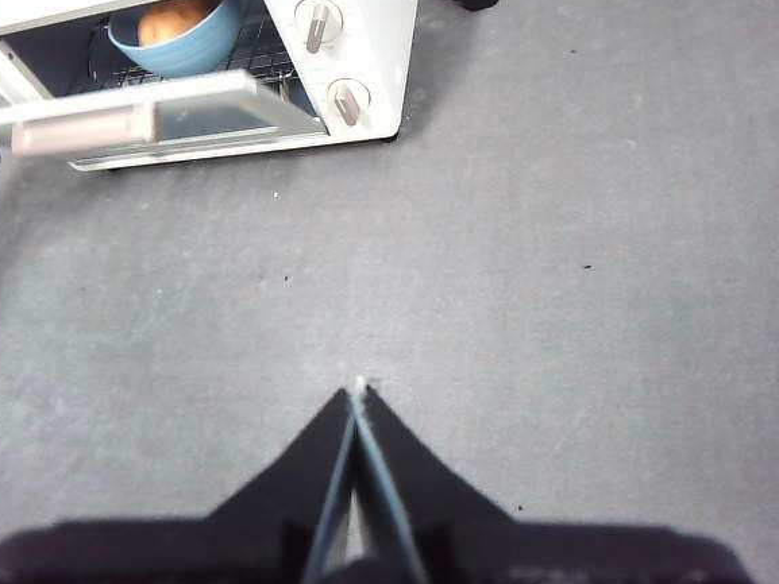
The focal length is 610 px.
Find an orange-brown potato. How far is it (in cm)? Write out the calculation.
Location: (173, 20)
Endpoints: (138, 29), (218, 0)
Apparent size = sqrt((218 - 138)^2 + (29 - 0)^2) = 85 px
Actual size ≈ 7.2 cm
Depth = focal length * actual size / apparent size = 610 * 7.2 / 85 = 51.7 cm
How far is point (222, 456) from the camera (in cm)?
46.2
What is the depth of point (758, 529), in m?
0.342
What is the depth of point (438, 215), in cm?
52.3
